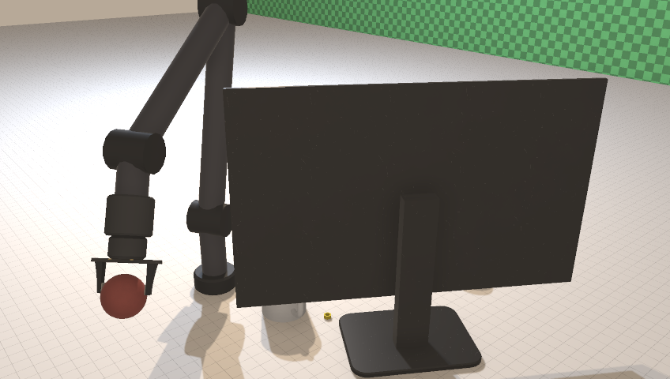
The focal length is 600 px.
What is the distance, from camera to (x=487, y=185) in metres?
0.948

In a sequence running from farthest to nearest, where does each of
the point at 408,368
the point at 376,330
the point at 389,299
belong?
the point at 389,299 → the point at 376,330 → the point at 408,368

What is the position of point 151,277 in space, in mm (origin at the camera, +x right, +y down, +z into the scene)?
(-273, 131, 896)

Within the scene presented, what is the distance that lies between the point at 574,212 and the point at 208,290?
0.681 m

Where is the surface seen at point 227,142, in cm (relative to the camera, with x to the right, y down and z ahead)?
(-15.3, -6.7, 85.7)

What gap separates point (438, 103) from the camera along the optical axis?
88.4cm

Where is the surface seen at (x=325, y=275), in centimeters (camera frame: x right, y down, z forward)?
(-1.6, 13.7, 96.5)

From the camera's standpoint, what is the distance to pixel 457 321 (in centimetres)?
108.3

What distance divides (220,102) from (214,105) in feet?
0.038

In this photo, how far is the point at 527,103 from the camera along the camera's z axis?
906 mm

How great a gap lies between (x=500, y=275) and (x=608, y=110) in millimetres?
1766

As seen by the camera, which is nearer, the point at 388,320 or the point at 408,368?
the point at 408,368

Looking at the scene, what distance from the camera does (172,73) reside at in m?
0.984

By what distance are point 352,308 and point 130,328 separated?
1.322ft

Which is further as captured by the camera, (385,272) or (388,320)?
(388,320)

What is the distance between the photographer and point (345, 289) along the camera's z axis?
981mm

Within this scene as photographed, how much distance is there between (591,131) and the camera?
94.0 centimetres

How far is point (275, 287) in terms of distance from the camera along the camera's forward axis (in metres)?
0.960

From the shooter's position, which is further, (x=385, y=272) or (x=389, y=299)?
(x=389, y=299)

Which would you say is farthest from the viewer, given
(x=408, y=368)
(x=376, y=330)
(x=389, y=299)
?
(x=389, y=299)

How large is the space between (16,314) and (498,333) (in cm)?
87.8

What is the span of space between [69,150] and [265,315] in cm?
118.8

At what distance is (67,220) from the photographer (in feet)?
4.852
